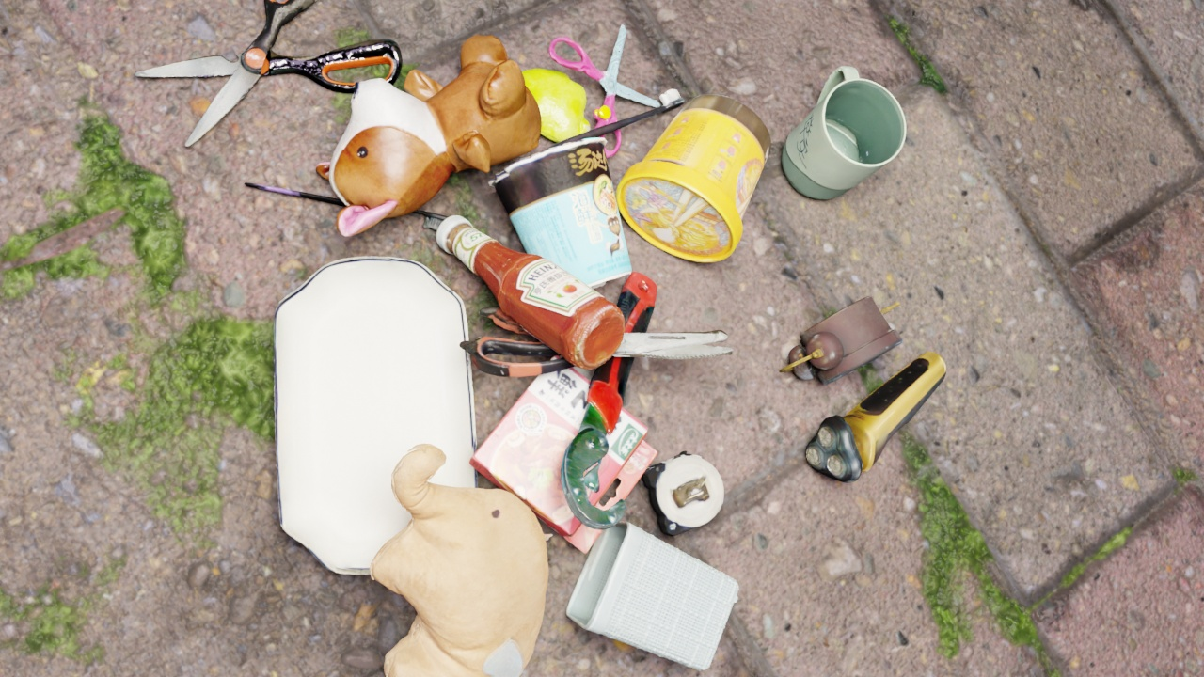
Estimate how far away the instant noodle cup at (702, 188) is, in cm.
78.8
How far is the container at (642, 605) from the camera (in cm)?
72.6
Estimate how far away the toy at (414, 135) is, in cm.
73.0
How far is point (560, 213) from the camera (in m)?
0.709
